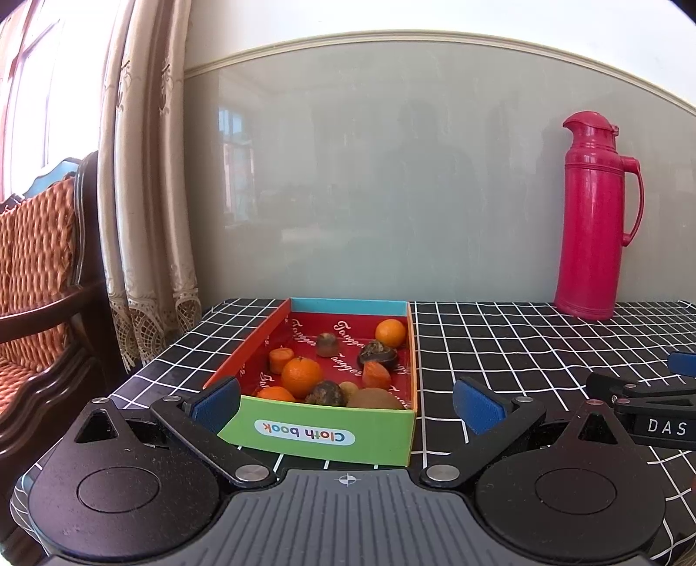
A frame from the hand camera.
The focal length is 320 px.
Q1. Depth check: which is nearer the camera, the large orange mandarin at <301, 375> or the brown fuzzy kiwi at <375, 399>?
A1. That's the brown fuzzy kiwi.

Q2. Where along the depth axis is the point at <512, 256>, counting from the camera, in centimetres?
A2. Around 59.4 cm.

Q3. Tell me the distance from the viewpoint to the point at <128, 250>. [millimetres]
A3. About 537 mm.

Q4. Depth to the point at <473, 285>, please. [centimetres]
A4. I'd say 62.5 cm.

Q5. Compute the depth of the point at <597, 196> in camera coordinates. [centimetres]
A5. It's roughly 42.7 cm from the lens.

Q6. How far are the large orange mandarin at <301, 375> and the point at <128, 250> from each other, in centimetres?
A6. Somewhere around 48.6 cm.

